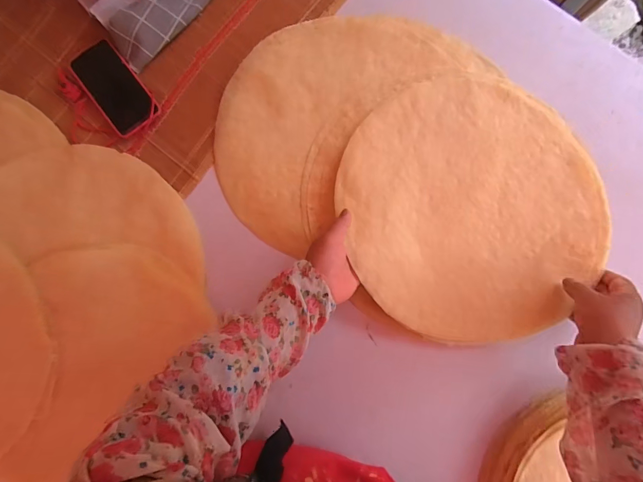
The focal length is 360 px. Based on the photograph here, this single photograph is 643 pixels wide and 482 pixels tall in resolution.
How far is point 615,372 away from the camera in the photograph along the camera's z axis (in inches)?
15.51

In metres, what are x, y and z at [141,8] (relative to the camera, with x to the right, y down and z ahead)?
(-0.270, -0.346, 0.516)

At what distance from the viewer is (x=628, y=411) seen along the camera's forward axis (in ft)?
1.224

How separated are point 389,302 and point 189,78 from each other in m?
0.450

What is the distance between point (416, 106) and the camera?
529 millimetres

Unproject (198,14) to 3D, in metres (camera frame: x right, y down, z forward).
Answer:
(-0.195, -0.356, 0.552)

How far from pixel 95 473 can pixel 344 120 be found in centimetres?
49.4

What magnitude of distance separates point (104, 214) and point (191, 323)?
20.8 centimetres

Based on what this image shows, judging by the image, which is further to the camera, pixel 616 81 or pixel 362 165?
pixel 616 81

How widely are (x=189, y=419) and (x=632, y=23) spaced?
188.8 centimetres

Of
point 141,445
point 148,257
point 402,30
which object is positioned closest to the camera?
point 141,445

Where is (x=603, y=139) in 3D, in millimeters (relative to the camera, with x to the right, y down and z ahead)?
(424, -154, 589)

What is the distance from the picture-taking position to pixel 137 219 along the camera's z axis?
1.678 ft

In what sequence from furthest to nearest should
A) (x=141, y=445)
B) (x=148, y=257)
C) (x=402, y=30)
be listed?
(x=402, y=30), (x=148, y=257), (x=141, y=445)

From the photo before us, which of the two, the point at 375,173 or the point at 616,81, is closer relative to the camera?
the point at 375,173

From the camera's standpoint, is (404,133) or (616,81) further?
(616,81)

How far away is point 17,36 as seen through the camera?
0.534 metres

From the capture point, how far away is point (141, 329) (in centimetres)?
50.2

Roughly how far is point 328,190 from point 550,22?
1.405ft

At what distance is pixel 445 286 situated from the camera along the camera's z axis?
0.522m

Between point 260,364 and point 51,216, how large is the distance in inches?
15.23

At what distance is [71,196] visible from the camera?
0.501 m

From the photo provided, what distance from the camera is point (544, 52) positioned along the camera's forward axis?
0.592 meters
